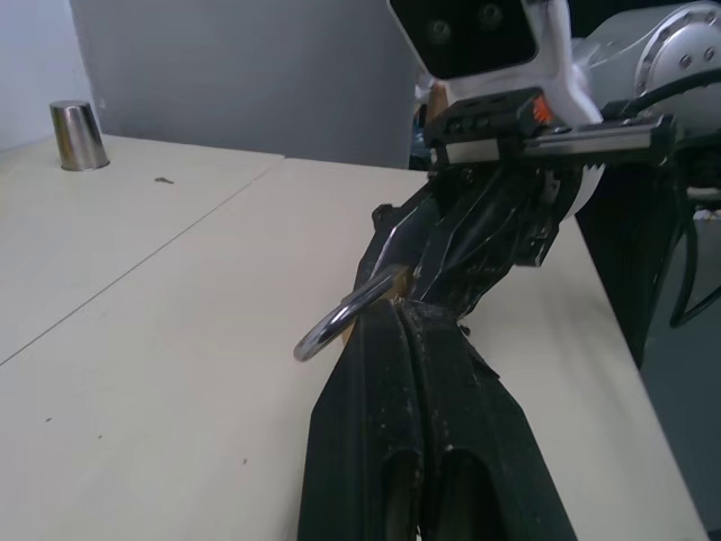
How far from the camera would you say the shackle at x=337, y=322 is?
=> 0.102 m.
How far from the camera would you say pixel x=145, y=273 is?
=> 0.368 m.
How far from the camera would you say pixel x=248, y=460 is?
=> 0.218 m.
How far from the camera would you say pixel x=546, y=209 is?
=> 0.149 m.
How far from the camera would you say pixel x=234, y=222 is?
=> 0.457 m.
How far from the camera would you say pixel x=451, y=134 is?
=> 0.149 m.
